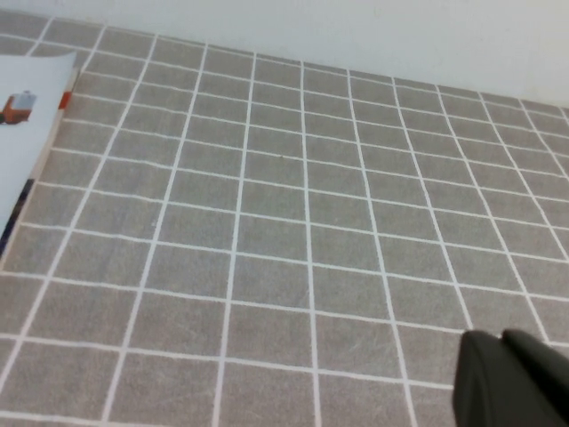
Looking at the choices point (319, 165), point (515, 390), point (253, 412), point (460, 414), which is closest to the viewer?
point (515, 390)

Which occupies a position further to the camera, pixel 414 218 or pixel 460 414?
pixel 414 218

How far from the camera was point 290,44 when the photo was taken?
0.54 metres

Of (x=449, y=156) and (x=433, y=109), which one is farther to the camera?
(x=433, y=109)

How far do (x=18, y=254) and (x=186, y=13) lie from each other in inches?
12.43

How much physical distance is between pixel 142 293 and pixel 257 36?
13.14 inches

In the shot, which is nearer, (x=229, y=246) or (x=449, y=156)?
(x=229, y=246)

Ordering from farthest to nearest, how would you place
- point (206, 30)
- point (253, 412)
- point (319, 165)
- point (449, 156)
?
point (206, 30) → point (449, 156) → point (319, 165) → point (253, 412)

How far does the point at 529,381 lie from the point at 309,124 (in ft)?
1.29

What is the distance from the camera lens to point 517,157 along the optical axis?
1.630ft

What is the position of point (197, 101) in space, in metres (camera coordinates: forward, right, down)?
(0.457, -0.072, -0.104)

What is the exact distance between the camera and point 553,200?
45.4 centimetres

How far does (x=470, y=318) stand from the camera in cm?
33.2

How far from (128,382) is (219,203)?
14.4 cm

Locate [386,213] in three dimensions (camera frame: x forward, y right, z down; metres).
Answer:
(0.394, 0.076, -0.009)

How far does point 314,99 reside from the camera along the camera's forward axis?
503 mm

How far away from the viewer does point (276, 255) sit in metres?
0.34

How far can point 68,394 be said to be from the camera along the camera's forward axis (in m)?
0.24

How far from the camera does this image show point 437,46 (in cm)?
55.1

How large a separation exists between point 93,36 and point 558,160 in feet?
1.47

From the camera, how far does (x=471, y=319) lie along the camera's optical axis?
331mm

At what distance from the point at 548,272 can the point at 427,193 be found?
4.05 inches

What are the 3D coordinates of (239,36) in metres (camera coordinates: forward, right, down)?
(0.536, -0.043, -0.187)
